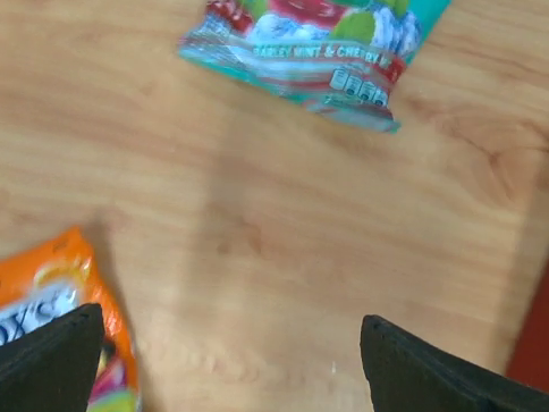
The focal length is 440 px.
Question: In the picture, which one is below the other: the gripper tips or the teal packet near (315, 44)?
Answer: the gripper tips

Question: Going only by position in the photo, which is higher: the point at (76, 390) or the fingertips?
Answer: the fingertips

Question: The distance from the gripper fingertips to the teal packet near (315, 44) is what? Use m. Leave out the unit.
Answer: 0.174

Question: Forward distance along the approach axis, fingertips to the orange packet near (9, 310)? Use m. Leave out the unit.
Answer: 0.062

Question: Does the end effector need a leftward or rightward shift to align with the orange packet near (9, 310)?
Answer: left

